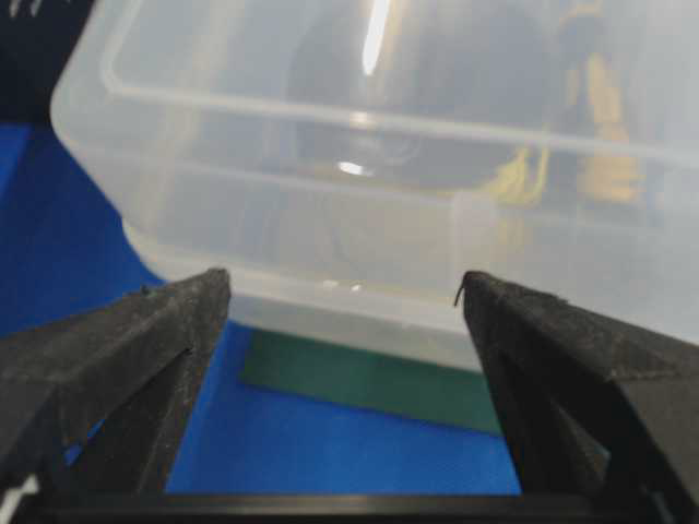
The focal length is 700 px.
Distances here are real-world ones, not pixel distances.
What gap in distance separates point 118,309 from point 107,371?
0.085ft

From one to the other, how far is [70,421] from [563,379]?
0.071 m

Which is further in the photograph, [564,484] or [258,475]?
[258,475]

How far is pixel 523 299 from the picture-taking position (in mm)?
133

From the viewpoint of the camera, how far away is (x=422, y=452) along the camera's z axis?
9.98 inches

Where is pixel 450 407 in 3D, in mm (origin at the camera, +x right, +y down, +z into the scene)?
(42, 56, 258)

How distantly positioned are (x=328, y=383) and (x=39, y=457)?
185mm

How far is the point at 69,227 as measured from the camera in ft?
1.026

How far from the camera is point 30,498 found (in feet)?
0.278

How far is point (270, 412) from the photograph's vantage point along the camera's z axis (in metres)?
0.267

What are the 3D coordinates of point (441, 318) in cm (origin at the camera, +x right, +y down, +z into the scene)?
(2.9, 1.7, 19.6)

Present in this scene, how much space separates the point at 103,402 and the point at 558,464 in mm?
79

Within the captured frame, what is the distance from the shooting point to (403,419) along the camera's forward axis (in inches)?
10.21

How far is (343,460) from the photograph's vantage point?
256mm

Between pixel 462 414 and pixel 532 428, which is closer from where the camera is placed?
pixel 532 428

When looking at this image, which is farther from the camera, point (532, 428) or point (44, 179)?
point (44, 179)

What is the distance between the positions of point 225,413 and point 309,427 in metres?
0.034

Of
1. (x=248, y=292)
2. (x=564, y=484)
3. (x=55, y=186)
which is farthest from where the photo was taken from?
(x=55, y=186)

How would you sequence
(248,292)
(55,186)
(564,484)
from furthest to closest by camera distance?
(55,186)
(248,292)
(564,484)

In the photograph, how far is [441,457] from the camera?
0.252 metres

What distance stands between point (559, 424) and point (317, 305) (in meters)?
0.092

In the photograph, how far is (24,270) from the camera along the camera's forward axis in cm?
30.5

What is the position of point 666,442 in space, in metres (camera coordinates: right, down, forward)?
(0.042, 0.023, 0.087)
